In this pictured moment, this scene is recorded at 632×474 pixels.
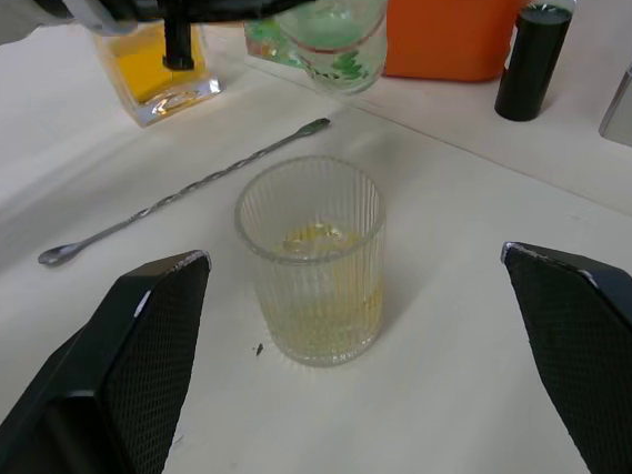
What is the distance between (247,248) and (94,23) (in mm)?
138

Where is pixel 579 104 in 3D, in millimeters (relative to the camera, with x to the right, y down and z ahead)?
(232, -116, 381)

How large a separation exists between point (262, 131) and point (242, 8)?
180mm

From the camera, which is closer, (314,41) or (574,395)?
(574,395)

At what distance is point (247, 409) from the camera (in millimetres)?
225

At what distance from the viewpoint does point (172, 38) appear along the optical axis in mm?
222

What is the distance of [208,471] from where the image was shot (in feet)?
0.679

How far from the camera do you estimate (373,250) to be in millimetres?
180

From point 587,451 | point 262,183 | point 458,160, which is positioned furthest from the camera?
point 458,160

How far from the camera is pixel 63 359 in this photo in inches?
2.38

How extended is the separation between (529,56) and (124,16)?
288mm

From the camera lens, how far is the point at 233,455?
21.1 cm

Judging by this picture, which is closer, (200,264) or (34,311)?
(200,264)

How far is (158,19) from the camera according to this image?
0.216m

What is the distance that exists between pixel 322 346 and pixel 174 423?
0.150m

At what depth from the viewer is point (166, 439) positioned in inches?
2.95

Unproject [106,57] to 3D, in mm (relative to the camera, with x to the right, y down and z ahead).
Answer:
(-183, -156, 375)

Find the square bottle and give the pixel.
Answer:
[159,71]
